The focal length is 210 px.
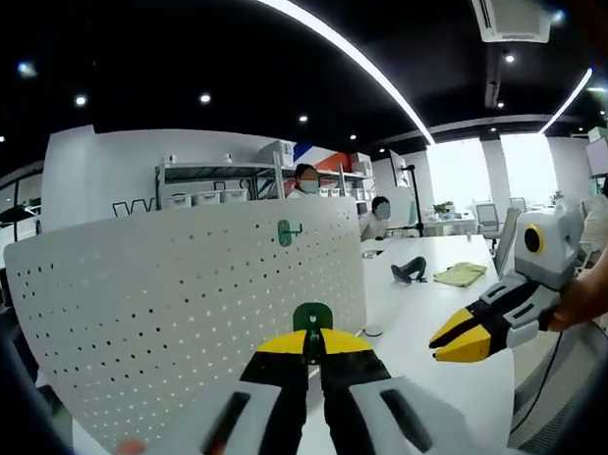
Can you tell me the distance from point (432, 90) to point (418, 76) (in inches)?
23.26

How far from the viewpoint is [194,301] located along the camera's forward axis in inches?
9.09

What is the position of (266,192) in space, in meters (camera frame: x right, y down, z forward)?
(-0.594, -0.555, 3.242)

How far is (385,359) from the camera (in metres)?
0.375

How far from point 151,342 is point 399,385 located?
0.274 meters

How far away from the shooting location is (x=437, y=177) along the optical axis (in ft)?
14.928

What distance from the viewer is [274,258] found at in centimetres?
32.9

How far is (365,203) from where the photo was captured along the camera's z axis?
4480mm

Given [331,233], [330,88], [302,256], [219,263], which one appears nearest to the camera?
[219,263]

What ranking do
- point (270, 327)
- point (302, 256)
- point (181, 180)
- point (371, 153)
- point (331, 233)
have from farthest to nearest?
point (371, 153) → point (181, 180) → point (331, 233) → point (302, 256) → point (270, 327)

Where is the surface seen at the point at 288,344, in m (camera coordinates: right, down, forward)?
(-0.008, 0.055, 0.086)

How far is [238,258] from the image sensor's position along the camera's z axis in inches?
11.17

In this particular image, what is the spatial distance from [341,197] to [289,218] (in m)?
0.170

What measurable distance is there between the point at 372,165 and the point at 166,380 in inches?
239.53

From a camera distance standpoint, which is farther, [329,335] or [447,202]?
[447,202]

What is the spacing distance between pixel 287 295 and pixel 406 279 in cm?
64.1

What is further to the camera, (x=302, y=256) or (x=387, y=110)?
(x=387, y=110)

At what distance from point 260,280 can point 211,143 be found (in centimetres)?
292.9

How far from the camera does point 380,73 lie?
5.668ft

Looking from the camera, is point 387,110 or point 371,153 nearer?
point 387,110

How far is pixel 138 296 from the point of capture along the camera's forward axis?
17.8cm

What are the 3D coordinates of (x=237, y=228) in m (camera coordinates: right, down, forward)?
(-0.095, 0.002, 0.286)

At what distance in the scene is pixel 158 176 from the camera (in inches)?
79.31
